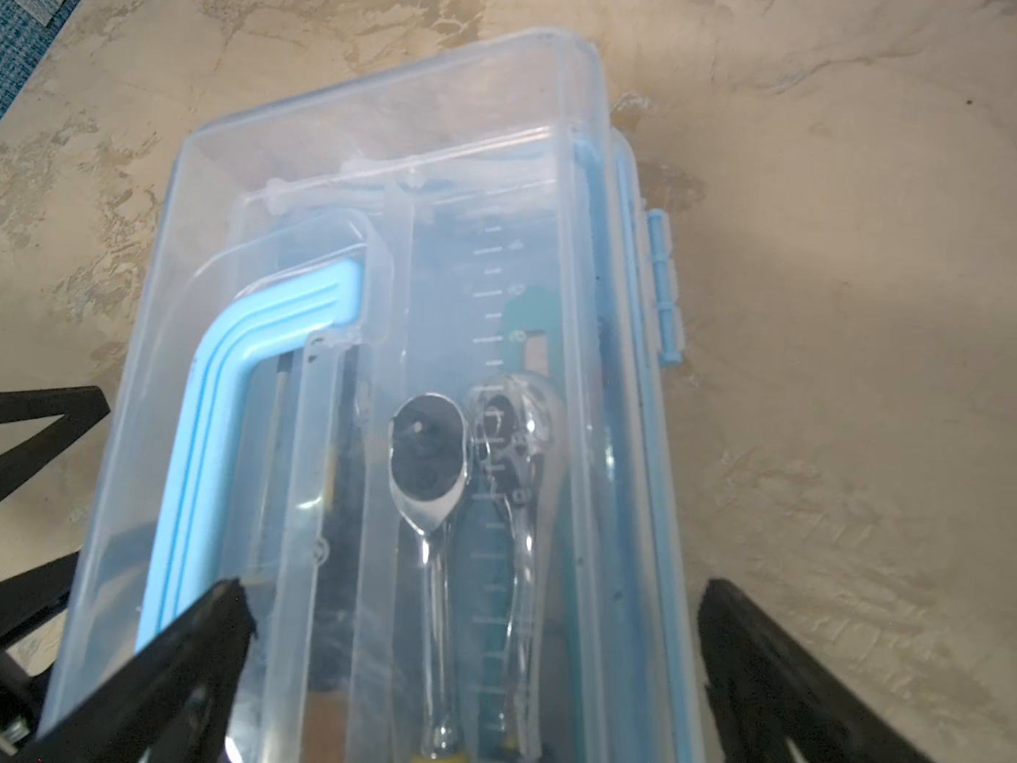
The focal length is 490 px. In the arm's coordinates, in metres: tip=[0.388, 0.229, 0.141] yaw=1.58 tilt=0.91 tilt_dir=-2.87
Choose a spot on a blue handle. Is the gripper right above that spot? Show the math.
Blue handle: pixel (269, 324)
Where the gripper would land: (562, 583)
Offset right in the picture ≈ -0.065 m
Offset up in the picture ≈ 0.071 m
Picture right, in the arm's axes = (cos(yaw), sin(yaw)) = (cos(1.58), sin(1.58)) = (-0.009, 1.000)
Picture up, in the arm's axes = (-sin(yaw), cos(yaw)) = (-1.000, -0.009)
Move = offset right × picture right + offset up × picture up = -0.065 × (-0.009, 1.000) + 0.071 × (-1.000, -0.009) = (-0.070, -0.066) m
Target = tip + move = (0.388, 0.229) + (-0.070, -0.066) = (0.318, 0.163) m
Distance to move = √((-0.070)² + (-0.066)²) = 0.096 m
Lined up (within 0.02 m)? 0.096 ≥ 0.02, so no
